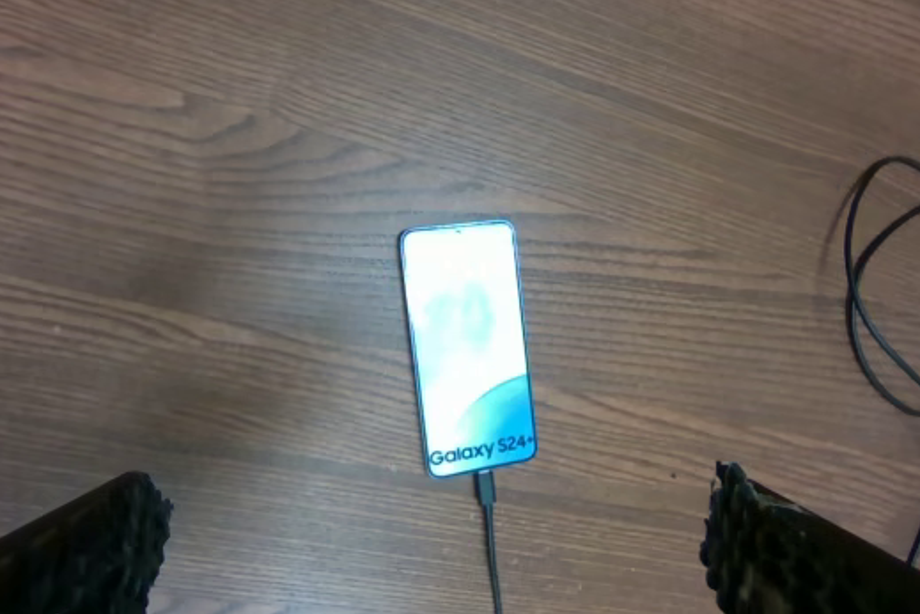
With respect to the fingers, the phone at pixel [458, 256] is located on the right.
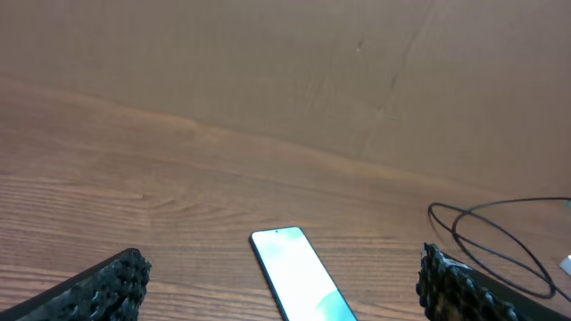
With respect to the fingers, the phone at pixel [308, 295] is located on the right.
